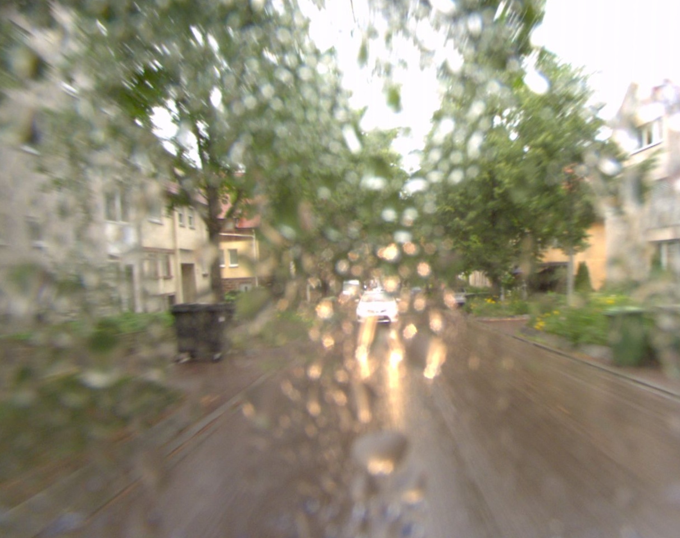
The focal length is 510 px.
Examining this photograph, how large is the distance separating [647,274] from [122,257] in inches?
912

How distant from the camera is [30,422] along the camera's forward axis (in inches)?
208

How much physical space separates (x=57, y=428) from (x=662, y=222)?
24.5 meters

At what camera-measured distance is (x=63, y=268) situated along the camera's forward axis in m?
14.6

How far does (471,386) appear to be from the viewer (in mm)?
8359

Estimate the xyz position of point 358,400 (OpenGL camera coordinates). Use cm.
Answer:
(30, -198, -756)

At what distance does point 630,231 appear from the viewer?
24.9 m

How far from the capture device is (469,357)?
11.9 meters

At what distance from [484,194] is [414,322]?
6542 millimetres

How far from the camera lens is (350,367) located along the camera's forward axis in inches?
427

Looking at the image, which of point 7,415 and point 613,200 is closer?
point 7,415

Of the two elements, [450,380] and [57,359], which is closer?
[450,380]

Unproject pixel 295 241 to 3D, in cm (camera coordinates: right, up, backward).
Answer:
(-187, 113, -2264)

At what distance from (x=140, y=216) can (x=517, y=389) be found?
1781cm

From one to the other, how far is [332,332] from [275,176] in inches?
293

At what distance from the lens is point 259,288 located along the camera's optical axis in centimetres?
3258

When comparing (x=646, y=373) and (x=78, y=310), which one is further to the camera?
(x=78, y=310)

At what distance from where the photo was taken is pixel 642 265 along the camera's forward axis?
935 inches

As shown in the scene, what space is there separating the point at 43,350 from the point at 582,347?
12242 mm

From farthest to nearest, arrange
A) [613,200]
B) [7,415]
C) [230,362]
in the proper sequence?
1. [613,200]
2. [230,362]
3. [7,415]

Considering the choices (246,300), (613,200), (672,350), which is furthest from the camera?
(246,300)

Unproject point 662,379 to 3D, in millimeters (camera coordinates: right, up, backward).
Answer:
(5435, -1868, -8130)

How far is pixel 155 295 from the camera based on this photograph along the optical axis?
23451 millimetres
